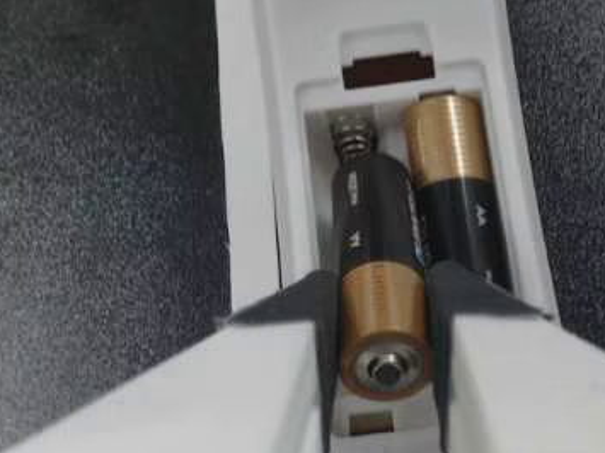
Which is nearest the camera out of the spot at <282, 321> and the spring?
Answer:
Looks like the spot at <282, 321>.
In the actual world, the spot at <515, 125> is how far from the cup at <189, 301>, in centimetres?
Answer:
I don't see the cup anywhere in the frame.
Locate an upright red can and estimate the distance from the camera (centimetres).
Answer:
No upright red can in view, so I can't say.
Quick one: depth of the battery at <379, 297>, in centimetres?
Answer:
The camera is 13.0 centimetres from the battery at <379, 297>.
If I'm looking through this camera, how far away is the spot at <355, 147>, in centimetres?
Answer:
It's about 18.8 centimetres away.
